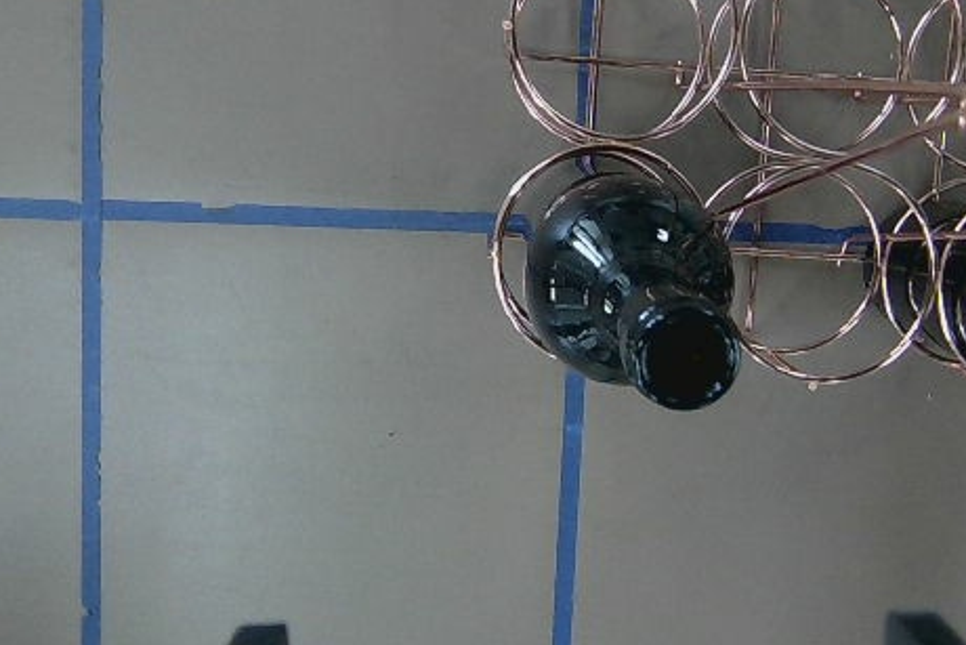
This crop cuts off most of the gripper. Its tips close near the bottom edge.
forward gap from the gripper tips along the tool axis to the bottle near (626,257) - 16cm.
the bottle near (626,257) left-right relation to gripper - Right.
